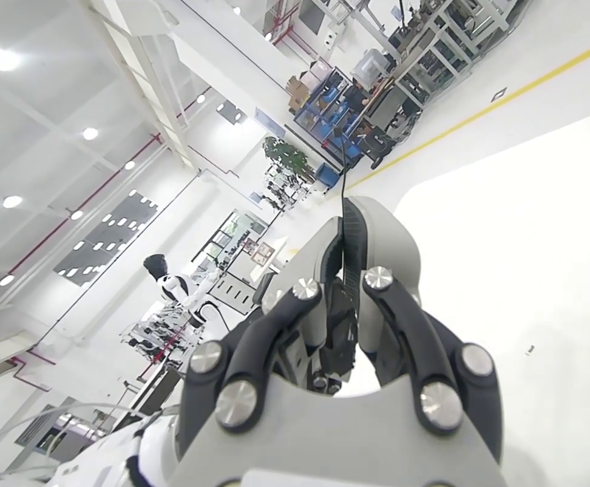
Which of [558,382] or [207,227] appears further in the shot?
[207,227]

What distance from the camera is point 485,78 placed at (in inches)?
93.68

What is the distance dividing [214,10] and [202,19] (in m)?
0.262

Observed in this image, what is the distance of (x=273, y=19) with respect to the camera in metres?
6.043

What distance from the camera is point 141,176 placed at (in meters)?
7.165

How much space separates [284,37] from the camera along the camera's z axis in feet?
20.298

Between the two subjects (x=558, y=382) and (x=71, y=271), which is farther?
(x=71, y=271)

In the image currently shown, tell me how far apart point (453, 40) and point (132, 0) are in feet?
14.686

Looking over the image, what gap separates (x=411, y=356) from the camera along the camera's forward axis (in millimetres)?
67

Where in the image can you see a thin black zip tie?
(343, 186)

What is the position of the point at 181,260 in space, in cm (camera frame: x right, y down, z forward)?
(-255.3, 33.6, 700.5)

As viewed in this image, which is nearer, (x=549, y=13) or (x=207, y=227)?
(x=549, y=13)

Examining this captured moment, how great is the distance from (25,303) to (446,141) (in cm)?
834.4

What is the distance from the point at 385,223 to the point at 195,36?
571.5 centimetres

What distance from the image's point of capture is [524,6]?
98.52 inches

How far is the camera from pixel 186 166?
23.890ft

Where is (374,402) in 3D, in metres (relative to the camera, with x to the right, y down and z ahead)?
(0.019, 0.035, 0.063)

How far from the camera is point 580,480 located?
7.35 inches
